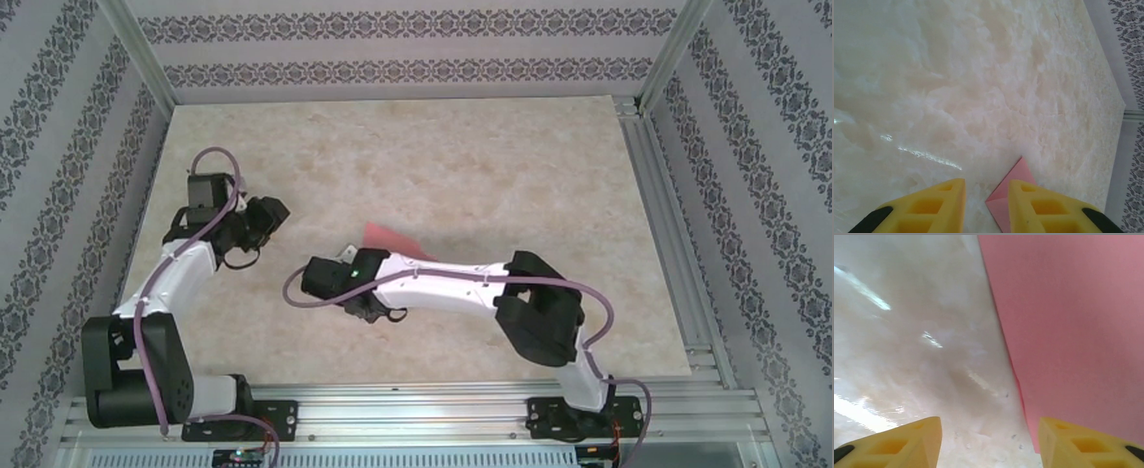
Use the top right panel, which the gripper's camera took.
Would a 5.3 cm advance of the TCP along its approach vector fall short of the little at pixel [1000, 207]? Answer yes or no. Yes
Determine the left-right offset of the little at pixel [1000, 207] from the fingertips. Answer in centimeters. From here, 1.9 cm right.
